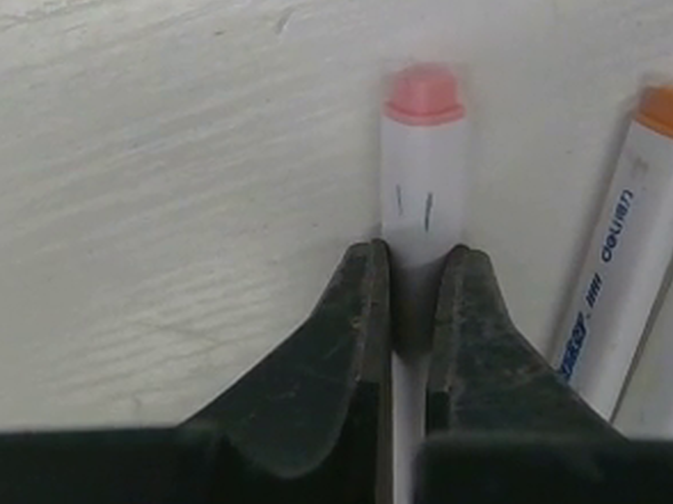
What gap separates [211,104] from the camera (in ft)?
0.475

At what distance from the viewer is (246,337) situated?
6.25 inches

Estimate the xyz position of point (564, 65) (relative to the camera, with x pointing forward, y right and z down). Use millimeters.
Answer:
(136, 36, -29)

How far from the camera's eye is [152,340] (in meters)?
0.161

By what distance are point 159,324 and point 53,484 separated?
0.125 m

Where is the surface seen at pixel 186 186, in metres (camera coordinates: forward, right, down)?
(0.150, -0.024, -0.011)

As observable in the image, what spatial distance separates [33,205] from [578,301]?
91mm

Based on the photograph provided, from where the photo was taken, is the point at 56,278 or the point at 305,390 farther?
the point at 56,278

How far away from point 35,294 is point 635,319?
0.100 meters

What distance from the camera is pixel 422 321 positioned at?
0.108 m

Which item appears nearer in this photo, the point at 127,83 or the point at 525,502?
the point at 525,502

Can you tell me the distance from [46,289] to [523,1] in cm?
9.2

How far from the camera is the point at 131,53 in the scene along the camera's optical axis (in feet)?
0.470

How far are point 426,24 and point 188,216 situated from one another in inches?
1.98

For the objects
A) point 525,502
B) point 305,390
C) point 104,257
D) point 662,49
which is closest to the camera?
point 525,502

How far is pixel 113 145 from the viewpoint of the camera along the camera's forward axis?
149 mm

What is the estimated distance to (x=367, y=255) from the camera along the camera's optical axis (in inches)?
5.37

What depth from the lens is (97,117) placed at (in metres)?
0.148

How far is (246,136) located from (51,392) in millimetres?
59

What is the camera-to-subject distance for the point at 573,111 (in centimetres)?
13.8

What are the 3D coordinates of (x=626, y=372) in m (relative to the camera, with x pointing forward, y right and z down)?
(0.148, 0.049, 0.020)

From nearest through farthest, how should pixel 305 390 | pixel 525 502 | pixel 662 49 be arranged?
pixel 525 502
pixel 305 390
pixel 662 49
